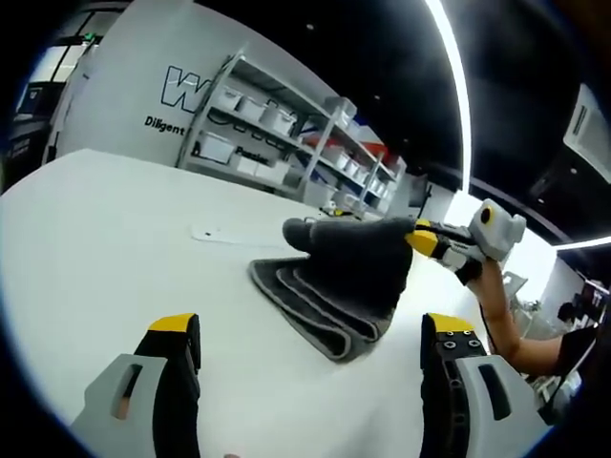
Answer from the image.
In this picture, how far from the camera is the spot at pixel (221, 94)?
61.7 in
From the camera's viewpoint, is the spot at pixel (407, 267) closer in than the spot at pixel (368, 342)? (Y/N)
N
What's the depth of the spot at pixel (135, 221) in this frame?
9.1 in
